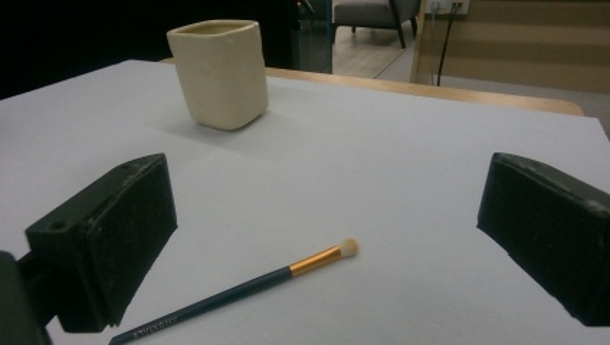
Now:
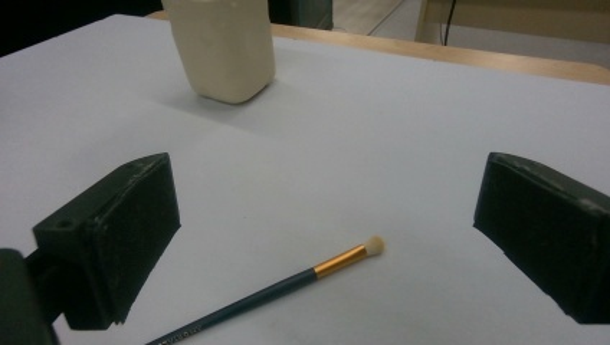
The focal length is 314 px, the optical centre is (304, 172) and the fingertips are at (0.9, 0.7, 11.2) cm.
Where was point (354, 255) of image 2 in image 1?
[329, 255]
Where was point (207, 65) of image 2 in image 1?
[205, 94]
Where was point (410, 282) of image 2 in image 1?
[383, 280]
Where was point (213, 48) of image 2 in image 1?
[211, 77]
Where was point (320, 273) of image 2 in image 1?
[295, 272]
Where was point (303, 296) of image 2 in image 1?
[277, 293]
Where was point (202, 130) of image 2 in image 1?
[197, 152]
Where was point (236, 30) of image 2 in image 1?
[232, 63]
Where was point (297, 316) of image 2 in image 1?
[270, 311]
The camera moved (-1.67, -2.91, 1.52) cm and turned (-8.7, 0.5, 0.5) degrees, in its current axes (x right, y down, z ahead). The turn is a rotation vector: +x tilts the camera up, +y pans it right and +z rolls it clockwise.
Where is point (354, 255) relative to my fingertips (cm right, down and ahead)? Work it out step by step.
In image 1: (329, 255)
Lens distortion: small
Corrected for the turn = (329, 255) rotated by (8.7, -0.5, -0.5) degrees = (326, 205)
Shift in y = 205 - 255 = -50 px
Pixels from centre = 205 - 172 = 33 px
Depth = (focal length × move down - pixels from centre × move ahead) / shift = (314 × (-2.91) - 33 × 1.52) / (-50) = (-913.74 - 50.16) / (-50) = -963.9 / (-50) = 19.3 cm
Right of the camera = (x - centre x) × depth / focal length = (354 - 304) × 19.3 / 314 = 3.1 cm
Down from the camera = (y - centre y) × depth / focal length = (255 - 172) × 19.3 / 314 = 5.1 cm
From the fingertips = (right, down, depth) - fingertips = (3.1, 5.1, 19.3) - (0.9, 0.7, 11.2) = (2.2, 4.4, 8.1) cm
Would the fingertips close on that exact spot? no
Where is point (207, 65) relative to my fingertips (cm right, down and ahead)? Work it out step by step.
In image 1: (205, 94)
Lens distortion: small
Corrected for the turn = (205, 94) rotated by (8.7, -0.5, -0.5) degrees = (196, 42)
Shift in y = 42 - 65 = -23 px
Pixels from centre = 42 - 172 = -130 px
Depth = (focal length × move down - pixels from centre × move ahead) / shift = (314 × (-2.91) - (-130) × 1.52) / (-23) = (-913.74 - (-197.6)) / (-23) = -716.14 / (-23) = 31.1 cm
Right of the camera = (x - centre x) × depth / focal length = (207 - 304) × 31.1 / 314 = -9.6 cm
Down from the camera = (y - centre y) × depth / focal length = (65 - 172) × 31.1 / 314 = -10.6 cm
From the fingertips = (right, down, depth) - fingertips = (-9.6, -10.6, 31.1) - (0.9, 0.7, 11.2) = (-10.5, -11.3, 19.9) cm
Would the fingertips close on that exact spot? no
